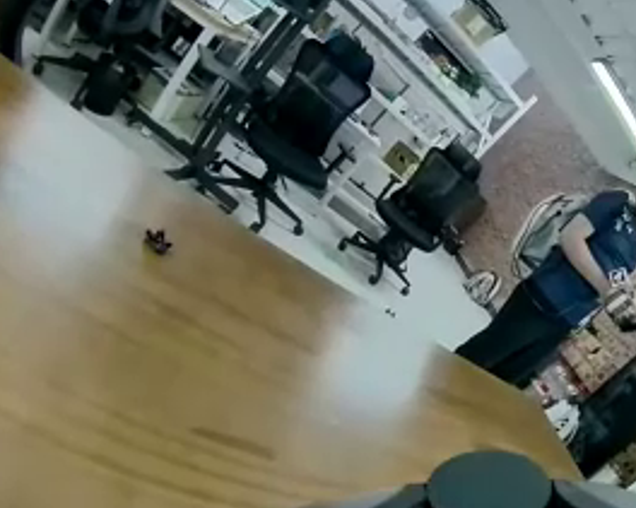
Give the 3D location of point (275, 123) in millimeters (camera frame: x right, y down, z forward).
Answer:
(-273, -760, 2281)

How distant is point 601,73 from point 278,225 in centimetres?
273.0

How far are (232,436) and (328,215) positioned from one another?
2888mm

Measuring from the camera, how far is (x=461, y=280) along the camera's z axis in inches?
171.75

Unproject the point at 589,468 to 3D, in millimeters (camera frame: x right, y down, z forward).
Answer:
(1802, 1556, 1801)

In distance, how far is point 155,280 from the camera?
1.047ft

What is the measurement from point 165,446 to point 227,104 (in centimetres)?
204.5

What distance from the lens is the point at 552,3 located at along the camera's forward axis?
2586mm

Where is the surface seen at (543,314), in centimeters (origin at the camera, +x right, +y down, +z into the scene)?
(89.1, 23.3, 126.7)

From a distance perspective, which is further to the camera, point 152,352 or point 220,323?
point 220,323

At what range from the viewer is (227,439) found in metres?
0.236

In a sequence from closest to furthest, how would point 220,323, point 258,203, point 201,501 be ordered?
point 201,501, point 220,323, point 258,203

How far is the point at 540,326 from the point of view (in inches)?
50.14

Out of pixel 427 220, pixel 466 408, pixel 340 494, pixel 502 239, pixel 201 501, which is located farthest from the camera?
pixel 502 239

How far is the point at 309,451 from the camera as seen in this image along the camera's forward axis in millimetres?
257

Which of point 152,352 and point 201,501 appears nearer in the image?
point 201,501

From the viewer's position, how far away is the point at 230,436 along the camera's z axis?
238 mm

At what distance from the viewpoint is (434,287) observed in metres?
3.400

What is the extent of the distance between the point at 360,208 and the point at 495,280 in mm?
2022

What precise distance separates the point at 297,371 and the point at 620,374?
2733 mm

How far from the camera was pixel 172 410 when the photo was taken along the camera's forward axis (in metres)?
0.233

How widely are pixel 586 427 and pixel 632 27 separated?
332.0 centimetres

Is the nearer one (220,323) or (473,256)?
(220,323)
